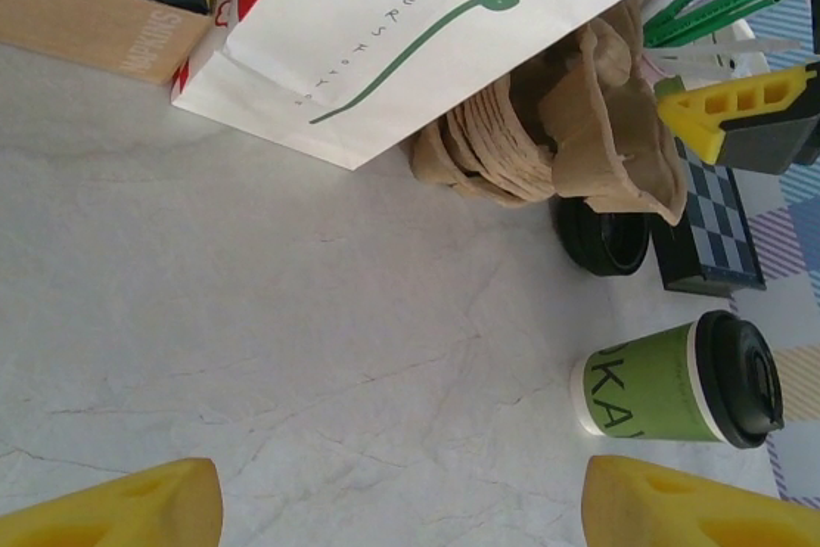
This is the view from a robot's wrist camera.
Q1. Would a gripper starting at the left edge of the image have less or more risk of hitting the black lid located at [733, 354] than one at the right edge?
A1. Less

Q2. To approach the black lid located at [733, 354] from its side facing toward the gripper, should you come in from the left or right, in the camera's view?
A2. Left

